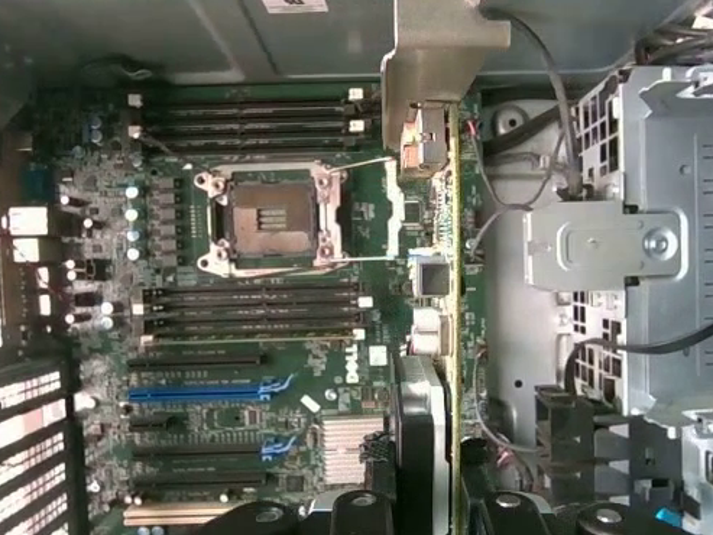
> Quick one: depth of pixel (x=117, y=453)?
Estimated at 396 mm.
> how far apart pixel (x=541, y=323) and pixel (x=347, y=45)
~226 mm
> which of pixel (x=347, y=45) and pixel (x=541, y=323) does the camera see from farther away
Pixel (x=541, y=323) is further.
